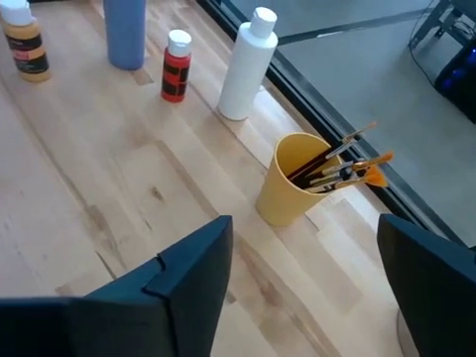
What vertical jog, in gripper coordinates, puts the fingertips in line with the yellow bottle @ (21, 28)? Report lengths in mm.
Move 83 mm up.
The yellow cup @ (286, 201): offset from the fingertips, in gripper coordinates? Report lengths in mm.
It's 7 mm to the left, 97 mm down and 227 mm forward in the gripper's frame.
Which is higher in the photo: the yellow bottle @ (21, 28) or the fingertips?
In the photo, the yellow bottle @ (21, 28) appears higher than the fingertips.
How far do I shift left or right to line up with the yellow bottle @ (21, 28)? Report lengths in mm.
Approximately 296 mm to the left.
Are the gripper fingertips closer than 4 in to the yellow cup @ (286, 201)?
No
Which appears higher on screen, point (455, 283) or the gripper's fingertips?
In the image, the gripper's fingertips appear higher than point (455, 283).
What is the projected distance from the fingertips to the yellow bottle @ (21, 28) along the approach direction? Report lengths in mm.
286 mm ahead.
